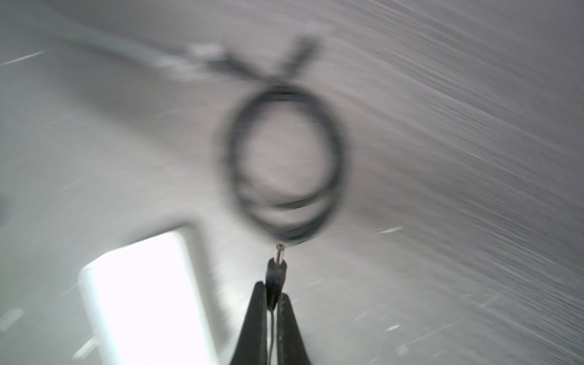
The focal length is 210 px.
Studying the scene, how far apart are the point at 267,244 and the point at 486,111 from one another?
0.651 feet

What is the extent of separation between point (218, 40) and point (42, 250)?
229 mm

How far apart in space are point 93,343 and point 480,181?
34.4 cm

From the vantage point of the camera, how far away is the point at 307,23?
0.566 ft

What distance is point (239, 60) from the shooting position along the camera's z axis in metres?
0.172

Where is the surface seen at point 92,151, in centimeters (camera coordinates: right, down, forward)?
(-17.2, -2.5, 17.1)

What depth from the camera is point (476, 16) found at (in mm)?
173

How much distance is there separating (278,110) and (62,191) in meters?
0.198

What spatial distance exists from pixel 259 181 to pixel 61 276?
0.191 m

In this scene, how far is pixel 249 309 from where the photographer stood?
79mm

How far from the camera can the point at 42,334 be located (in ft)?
0.557

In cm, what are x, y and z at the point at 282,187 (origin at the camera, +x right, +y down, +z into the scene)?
(-0.8, 0.4, 17.1)

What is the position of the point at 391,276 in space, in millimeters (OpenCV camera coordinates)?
(78, 70, 171)

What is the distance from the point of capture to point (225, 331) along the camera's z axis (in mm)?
170

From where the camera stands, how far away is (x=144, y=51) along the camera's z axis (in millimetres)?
172

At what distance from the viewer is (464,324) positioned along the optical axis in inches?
6.73

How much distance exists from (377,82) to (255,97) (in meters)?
0.099

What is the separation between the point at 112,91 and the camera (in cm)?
17.1
